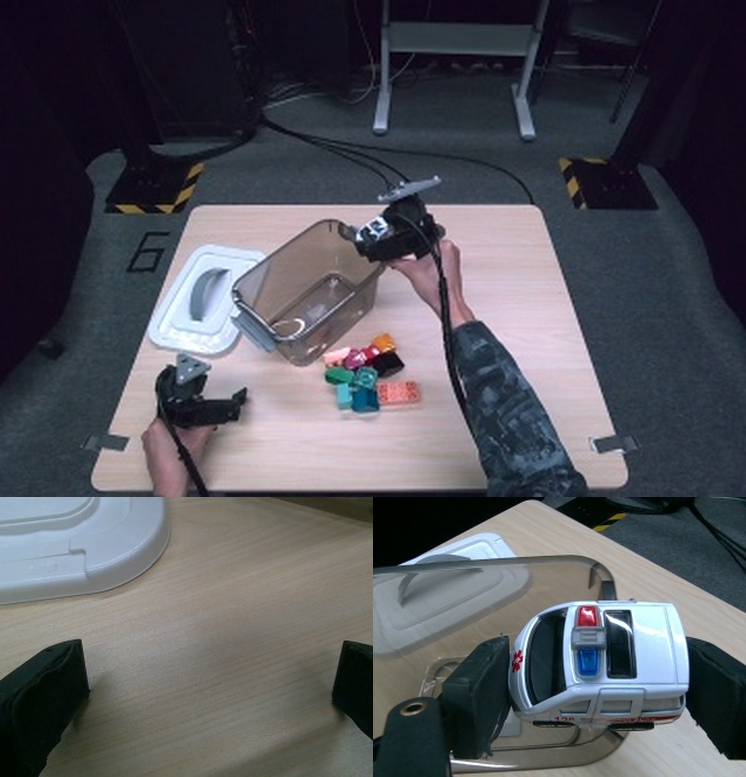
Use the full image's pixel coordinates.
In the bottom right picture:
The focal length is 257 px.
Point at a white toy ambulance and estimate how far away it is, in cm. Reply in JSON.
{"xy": [602, 658], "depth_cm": 7.6}
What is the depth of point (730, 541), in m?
1.38
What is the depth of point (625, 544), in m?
1.41
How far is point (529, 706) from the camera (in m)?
0.08
